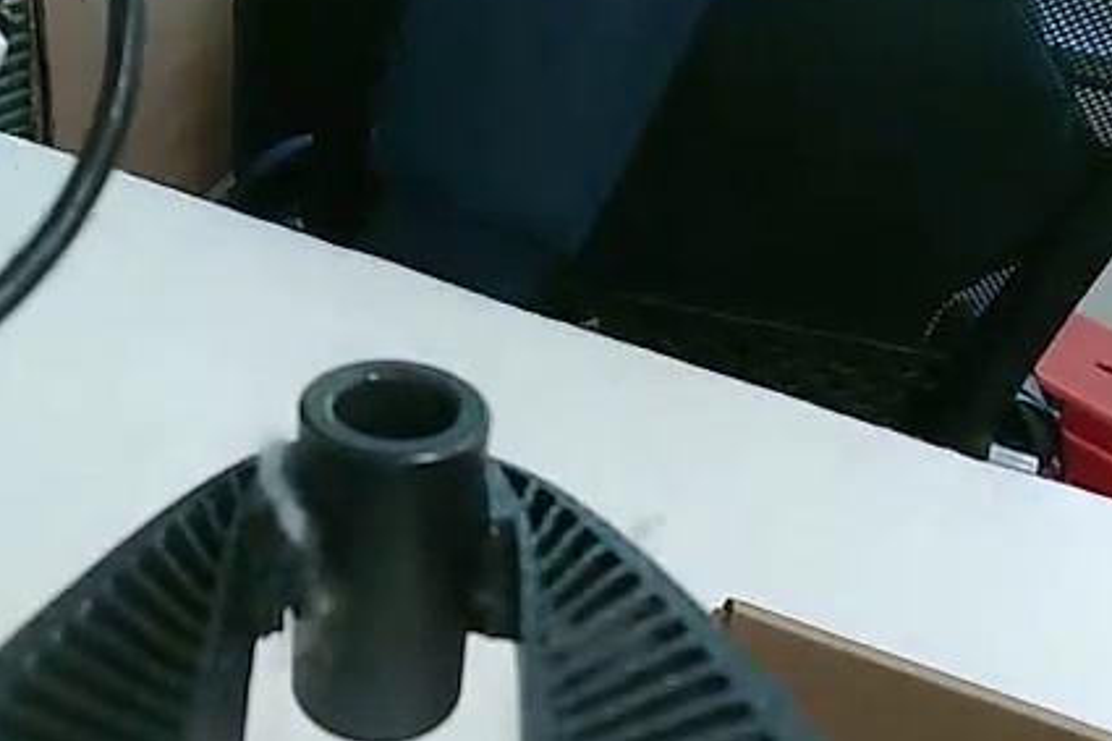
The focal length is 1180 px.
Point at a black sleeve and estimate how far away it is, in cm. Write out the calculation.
Pixel: (391, 545)
Opposite edges: (358, 362), (425, 733)
Size in pixels = sqrt((425 - 358)**2 + (733 - 362)**2) = 377 px
Actual size ~ 4.1 cm
Distance from the camera = focal length * actual size / size in pixels = 1180 * 4.1 / 377 = 12.8 cm
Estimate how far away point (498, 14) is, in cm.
59.9
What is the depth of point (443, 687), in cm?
12.9
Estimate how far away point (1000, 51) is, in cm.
61.0
